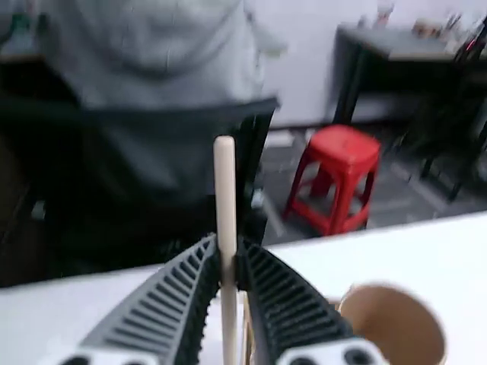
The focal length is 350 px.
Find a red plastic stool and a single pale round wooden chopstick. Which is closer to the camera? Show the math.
Red plastic stool: at (334, 176), depth ≈ 140.0 cm
Single pale round wooden chopstick: at (224, 176), depth ≈ 12.2 cm
Depths: 12.2 < 140.0
Answer: single pale round wooden chopstick
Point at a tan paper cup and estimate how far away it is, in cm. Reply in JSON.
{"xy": [396, 322], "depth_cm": 26.7}
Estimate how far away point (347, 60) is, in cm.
221.5
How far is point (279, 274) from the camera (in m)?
0.108
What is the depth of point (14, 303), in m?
0.396
